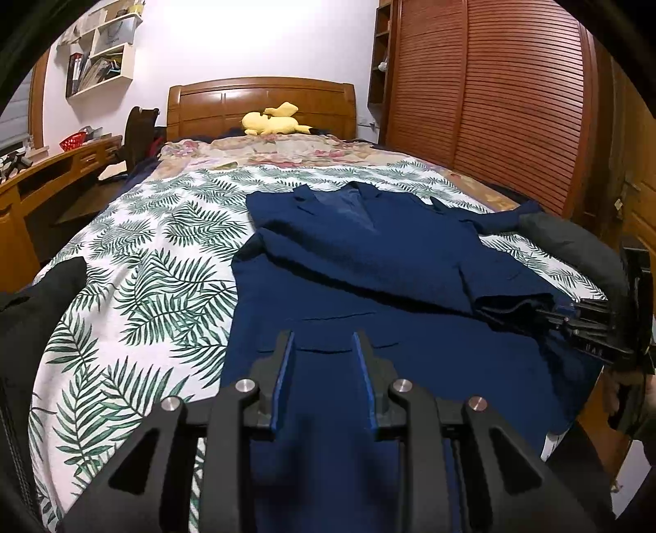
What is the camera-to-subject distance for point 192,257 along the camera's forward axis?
0.34 metres

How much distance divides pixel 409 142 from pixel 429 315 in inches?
59.54

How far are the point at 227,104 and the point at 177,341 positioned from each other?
1830mm

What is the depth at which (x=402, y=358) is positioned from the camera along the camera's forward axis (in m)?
0.21

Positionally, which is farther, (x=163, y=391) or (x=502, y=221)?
(x=502, y=221)

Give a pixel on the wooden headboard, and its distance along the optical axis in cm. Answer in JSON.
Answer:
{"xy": [263, 99], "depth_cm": 147.4}

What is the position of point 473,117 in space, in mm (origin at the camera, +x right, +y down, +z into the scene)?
(713, -753, 893)

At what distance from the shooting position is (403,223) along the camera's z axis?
489 millimetres

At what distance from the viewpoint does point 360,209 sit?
535 mm

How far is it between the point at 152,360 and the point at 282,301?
0.15 meters

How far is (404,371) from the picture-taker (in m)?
0.20

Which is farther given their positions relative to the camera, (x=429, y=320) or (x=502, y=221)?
(x=502, y=221)

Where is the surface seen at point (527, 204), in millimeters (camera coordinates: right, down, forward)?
(640, -218, 591)

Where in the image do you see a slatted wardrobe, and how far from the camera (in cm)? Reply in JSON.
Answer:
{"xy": [492, 103], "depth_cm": 75.6}

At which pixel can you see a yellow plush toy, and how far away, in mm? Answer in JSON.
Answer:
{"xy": [273, 121], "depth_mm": 1448}

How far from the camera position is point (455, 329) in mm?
239

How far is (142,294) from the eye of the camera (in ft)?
0.84

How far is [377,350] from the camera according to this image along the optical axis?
21.6 cm

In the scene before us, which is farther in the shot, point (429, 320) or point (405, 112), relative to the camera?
point (405, 112)

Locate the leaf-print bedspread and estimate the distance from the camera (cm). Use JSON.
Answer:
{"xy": [156, 263], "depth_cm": 30.0}

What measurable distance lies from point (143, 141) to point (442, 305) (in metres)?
1.51

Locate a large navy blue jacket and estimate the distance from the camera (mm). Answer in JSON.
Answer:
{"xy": [369, 254], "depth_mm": 326}
